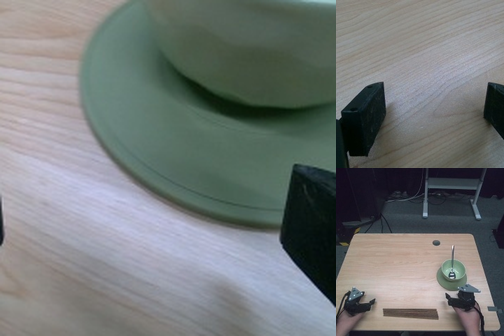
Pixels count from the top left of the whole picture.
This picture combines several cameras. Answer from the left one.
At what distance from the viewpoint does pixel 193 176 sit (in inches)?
5.56

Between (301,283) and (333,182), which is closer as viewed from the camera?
(333,182)

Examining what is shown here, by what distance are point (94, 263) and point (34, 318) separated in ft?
0.086

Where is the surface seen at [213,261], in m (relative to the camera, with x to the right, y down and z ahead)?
(0.015, 0.032, 0.128)

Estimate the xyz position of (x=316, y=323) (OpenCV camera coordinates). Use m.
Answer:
(0.045, 0.048, 0.120)

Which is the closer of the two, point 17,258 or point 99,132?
point 17,258

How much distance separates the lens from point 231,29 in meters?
0.107

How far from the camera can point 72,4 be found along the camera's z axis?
0.206 metres

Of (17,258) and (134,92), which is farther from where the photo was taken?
(134,92)

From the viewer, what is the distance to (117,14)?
19.6 cm

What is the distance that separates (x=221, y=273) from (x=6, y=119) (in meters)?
0.111

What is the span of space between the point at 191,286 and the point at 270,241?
33 mm

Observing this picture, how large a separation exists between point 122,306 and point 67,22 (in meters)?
0.154

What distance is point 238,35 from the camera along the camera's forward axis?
0.354 feet

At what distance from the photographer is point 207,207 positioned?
0.441 feet

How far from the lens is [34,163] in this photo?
143mm

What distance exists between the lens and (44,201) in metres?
0.134
